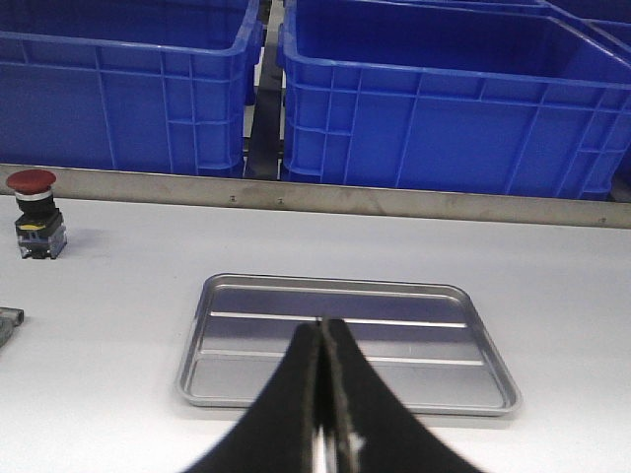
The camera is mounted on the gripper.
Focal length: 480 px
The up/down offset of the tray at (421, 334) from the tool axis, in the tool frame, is 6.2 in down.
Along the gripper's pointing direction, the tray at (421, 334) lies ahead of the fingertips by 9.9 in.
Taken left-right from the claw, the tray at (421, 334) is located 3.4 in right.
